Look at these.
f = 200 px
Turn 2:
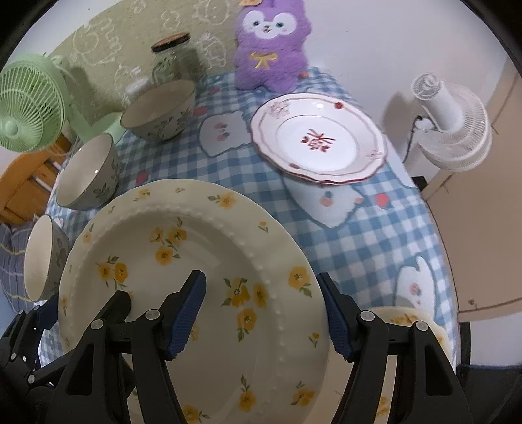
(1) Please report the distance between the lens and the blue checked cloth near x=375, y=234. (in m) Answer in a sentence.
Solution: The depth is 0.195m.
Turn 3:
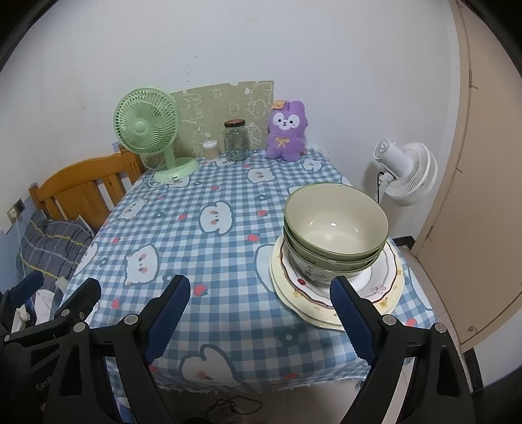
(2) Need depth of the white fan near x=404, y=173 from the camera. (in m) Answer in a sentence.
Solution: That's 0.613m.
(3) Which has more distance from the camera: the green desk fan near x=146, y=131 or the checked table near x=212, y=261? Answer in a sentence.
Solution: The green desk fan is further.
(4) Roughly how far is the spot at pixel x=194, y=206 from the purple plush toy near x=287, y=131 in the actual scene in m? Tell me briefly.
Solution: Approximately 0.386m.
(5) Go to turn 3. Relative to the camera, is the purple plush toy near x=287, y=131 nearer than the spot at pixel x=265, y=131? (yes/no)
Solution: Yes.
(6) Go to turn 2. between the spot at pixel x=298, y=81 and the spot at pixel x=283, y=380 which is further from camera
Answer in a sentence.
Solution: The farther one is the spot at pixel x=298, y=81.
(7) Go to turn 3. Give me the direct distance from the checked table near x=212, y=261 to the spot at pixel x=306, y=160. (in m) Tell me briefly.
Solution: About 0.478m, straight-line.
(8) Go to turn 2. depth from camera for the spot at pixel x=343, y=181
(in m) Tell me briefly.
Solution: 0.187m or so.
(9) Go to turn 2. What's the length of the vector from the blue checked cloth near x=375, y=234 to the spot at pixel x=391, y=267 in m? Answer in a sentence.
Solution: I get 0.041m.
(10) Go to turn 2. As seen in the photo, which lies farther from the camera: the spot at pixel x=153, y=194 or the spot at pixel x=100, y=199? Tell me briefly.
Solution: the spot at pixel x=100, y=199
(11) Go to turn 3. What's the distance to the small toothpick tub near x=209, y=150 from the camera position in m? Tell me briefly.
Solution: 0.656m or so.
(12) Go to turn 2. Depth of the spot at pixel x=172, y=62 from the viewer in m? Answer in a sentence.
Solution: The camera is 0.235m from the spot at pixel x=172, y=62.
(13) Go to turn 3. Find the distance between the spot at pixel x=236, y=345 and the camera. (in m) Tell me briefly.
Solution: 0.225m.
